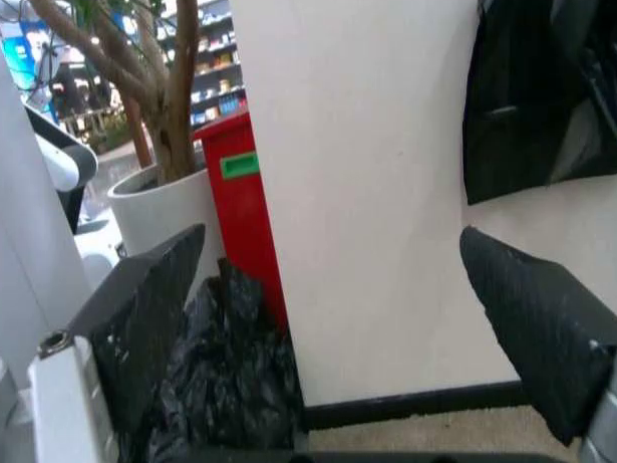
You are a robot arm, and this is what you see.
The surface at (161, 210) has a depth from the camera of 85.2 centimeters.
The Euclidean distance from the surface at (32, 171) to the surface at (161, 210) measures 31.2 centimeters.
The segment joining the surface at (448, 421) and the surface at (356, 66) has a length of 63.7 centimeters.
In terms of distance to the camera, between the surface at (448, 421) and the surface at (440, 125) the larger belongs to the surface at (448, 421).
